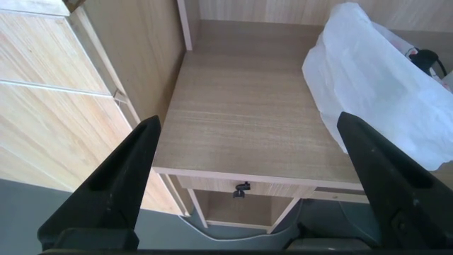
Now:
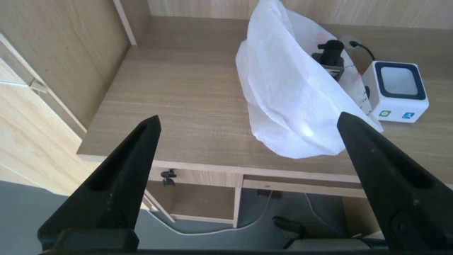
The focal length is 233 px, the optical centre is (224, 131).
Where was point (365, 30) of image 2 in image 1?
[423, 34]
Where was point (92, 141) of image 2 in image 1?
[166, 152]
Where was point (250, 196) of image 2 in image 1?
hidden
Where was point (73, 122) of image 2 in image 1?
hidden
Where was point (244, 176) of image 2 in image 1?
[317, 188]
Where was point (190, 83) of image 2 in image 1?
[256, 90]
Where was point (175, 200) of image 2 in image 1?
[211, 207]
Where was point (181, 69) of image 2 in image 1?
[243, 76]
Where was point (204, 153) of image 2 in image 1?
[287, 166]
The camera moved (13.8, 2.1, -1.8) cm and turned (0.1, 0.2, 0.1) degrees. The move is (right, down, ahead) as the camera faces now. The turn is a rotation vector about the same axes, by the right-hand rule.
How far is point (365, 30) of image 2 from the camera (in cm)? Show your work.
Same point in image 1: (423, 34)
Lens distortion: small
With the camera's turn undone = (423, 34) rotated by (-0.1, -0.2, -0.1) degrees = (421, 34)
Shift in x = 421 - 365 = 56 px
Pixels from centre = 421 - 224 = 197 px
Depth = (focal length * move right - pixels from centre * move ahead) / shift = (233 * 13.8 - 197 * (-1.8)) / 56 = (3215.4 - (-354.6)) / 56 = 3570 / 56 = 63.8 cm
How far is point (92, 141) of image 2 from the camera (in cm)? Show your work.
Same point in image 1: (166, 152)
Lens distortion: small
With the camera's turn undone = (166, 152) rotated by (-0.1, -0.2, -0.1) degrees = (165, 153)
Shift in x = 165 - 92 = 73 px
Pixels from centre = 165 - 224 = -59 px
Depth = (focal length * move right - pixels from centre * move ahead) / shift = (233 * 13.8 - (-59) * (-1.8)) / 73 = (3215.4 - 106.2) / 73 = 3109.2 / 73 = 42.6 cm
